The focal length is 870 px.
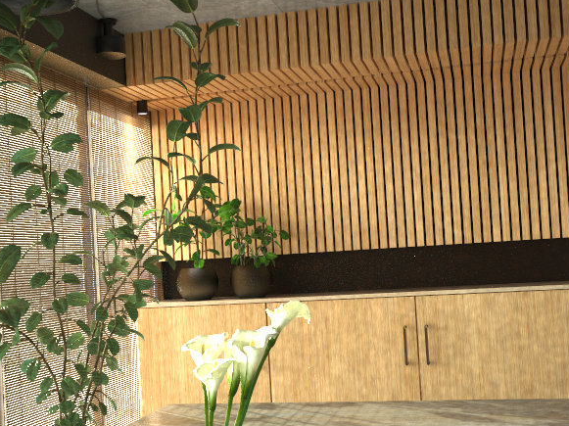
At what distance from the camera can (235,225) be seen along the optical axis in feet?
24.6

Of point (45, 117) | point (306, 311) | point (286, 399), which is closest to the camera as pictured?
point (306, 311)

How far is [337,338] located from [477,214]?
5.35ft

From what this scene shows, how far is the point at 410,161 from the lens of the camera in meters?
7.86

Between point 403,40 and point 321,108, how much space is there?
4.43ft

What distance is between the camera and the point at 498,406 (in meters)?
3.53

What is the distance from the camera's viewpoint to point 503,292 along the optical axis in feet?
22.5

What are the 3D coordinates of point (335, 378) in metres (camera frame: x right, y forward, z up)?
(0.42, 7.11, -1.36)

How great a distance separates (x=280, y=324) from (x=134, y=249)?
13.7 ft

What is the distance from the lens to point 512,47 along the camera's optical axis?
6.57m

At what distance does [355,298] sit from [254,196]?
5.27 ft

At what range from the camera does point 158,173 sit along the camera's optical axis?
817 cm

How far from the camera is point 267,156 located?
26.2 feet

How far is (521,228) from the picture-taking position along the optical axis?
25.0 feet

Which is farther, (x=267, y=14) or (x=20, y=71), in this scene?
(x=267, y=14)

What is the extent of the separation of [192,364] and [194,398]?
11.2 inches

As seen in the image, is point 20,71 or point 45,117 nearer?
point 45,117

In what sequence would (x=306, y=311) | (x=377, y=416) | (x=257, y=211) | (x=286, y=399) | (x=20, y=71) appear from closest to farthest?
(x=306, y=311), (x=377, y=416), (x=20, y=71), (x=286, y=399), (x=257, y=211)

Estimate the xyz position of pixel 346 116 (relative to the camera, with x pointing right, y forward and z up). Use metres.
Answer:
(0.55, 7.80, 0.86)

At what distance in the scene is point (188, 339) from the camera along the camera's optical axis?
7.40m

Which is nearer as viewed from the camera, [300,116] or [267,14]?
[267,14]

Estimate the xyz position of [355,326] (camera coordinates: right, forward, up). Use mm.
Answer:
(583, 7092, -929)

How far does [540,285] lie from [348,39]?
95.5 inches
